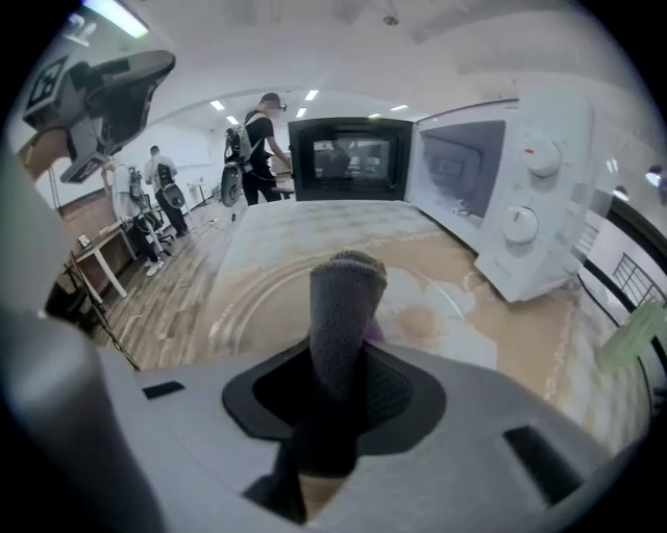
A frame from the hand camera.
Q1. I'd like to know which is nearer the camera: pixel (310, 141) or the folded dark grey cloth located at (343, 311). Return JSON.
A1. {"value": "folded dark grey cloth located at (343, 311)"}

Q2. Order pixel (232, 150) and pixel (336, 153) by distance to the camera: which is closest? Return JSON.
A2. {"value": "pixel (336, 153)"}

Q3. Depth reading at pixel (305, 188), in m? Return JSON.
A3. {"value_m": 0.447}

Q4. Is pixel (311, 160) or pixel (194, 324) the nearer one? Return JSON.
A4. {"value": "pixel (311, 160)"}

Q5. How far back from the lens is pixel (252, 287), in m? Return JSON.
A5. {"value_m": 0.181}

